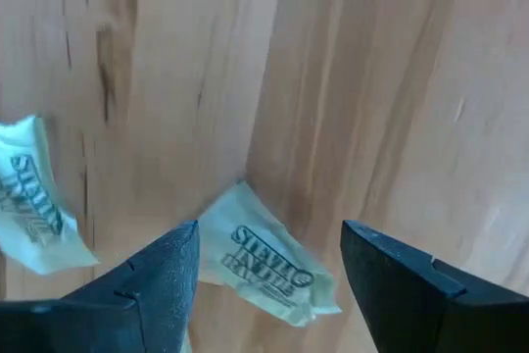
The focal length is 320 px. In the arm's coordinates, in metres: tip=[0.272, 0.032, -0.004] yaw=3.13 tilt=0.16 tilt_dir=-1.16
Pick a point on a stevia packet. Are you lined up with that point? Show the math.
Stevia packet: pixel (263, 264)
Going straight down, the gripper lands at: (275, 223)
Error right in the image ≈ -0.005 m
Error up in the image ≈ -0.017 m
Image right, in the arm's axes = (cos(yaw), sin(yaw)) = (cos(3.13), sin(3.13)) = (-1.000, 0.012)
Image up, in the arm's axes = (-sin(yaw), cos(yaw)) = (-0.012, -1.000)
Move = error right × image right + error up × image up = -0.005 × (-1.000, 0.012) + (-0.017) × (-0.012, -1.000) = (0.005, 0.017) m
Goal = tip + move = (0.272, 0.032) + (0.005, 0.017) = (0.277, 0.049) m
Length of the move = √(0.005² + 0.017²) = 0.018 m
Lined up (within 0.02 m)? 0.018 < 0.02, so yes
